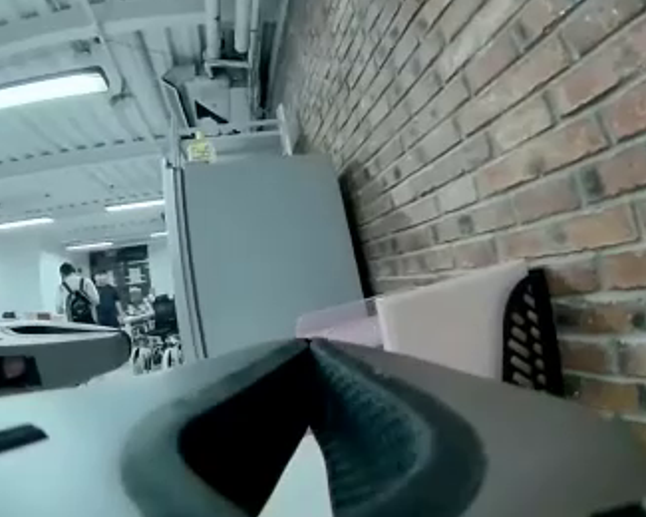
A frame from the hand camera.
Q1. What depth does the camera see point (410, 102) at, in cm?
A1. 60.3cm

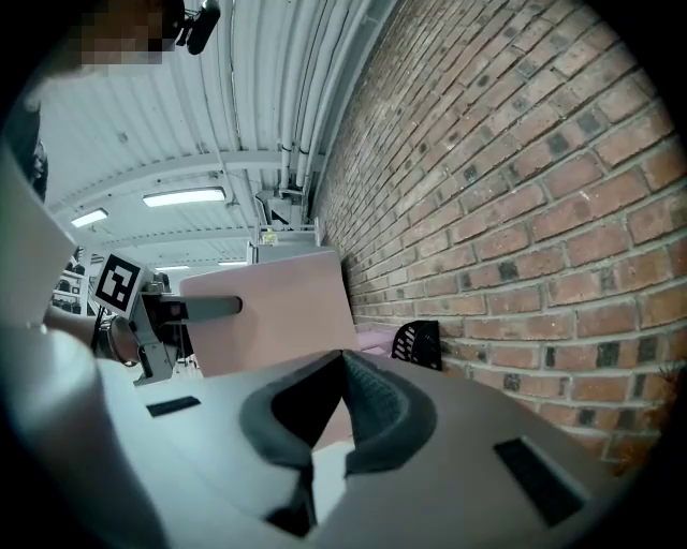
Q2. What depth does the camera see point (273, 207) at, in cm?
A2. 207.7cm

